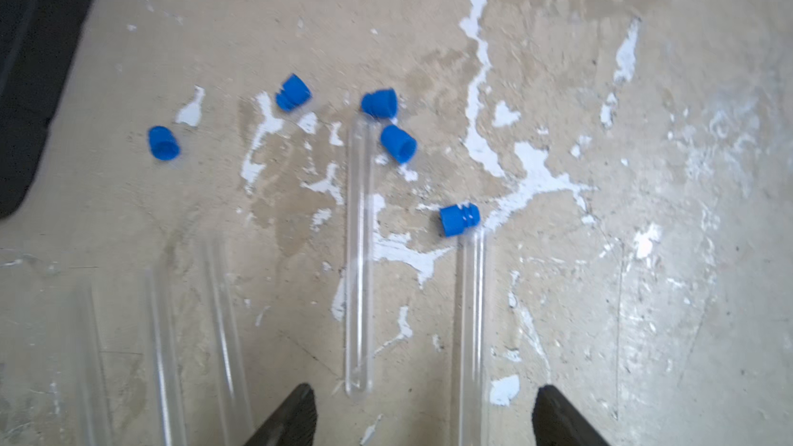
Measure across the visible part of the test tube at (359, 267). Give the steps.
Actual span: about 15.9 cm
Edge pixels: (358, 399), (361, 114)
Span in the image = sqrt((361 - 358)^2 + (399 - 114)^2) = 285 px
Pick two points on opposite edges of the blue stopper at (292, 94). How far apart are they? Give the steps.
Actual span: about 2.3 cm
Edge pixels: (279, 107), (304, 83)
Span in the image = sqrt((304 - 279)^2 + (107 - 83)^2) = 35 px
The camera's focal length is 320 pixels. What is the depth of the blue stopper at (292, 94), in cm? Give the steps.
Depth = focal length * actual span / span in the image = 320 * 2.3 / 35 = 21.0 cm
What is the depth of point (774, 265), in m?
0.152
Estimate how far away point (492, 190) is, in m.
0.184
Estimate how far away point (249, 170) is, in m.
0.217
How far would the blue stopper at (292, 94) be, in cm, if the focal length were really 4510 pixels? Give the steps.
Depth = focal length * actual span / span in the image = 4510 * 2.3 / 35 = 296.4 cm
